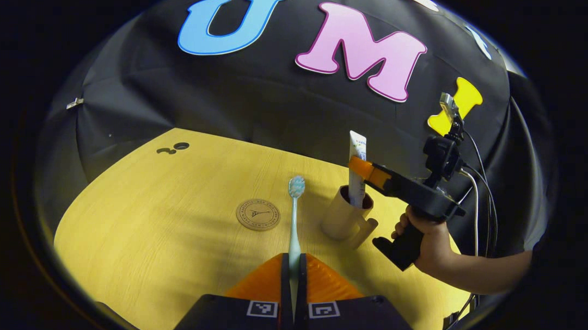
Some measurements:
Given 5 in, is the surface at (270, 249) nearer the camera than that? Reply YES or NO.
NO
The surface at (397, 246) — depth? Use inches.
7.3 in
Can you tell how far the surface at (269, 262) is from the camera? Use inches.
4.4 in
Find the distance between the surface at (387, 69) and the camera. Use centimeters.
39.3 cm
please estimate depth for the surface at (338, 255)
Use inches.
10.8 in
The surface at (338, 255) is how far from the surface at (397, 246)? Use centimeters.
12.6 cm
